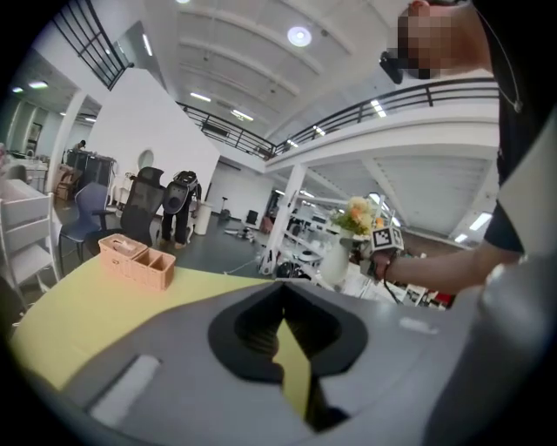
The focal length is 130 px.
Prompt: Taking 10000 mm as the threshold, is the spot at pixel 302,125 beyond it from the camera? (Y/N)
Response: N

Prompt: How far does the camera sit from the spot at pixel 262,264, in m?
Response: 2.179 m

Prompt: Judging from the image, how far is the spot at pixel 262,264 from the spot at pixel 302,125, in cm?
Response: 740.9 cm

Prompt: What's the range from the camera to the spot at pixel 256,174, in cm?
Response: 607.5 cm

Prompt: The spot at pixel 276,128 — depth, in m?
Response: 5.871 m

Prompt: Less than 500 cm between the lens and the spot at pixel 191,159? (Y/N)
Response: Y

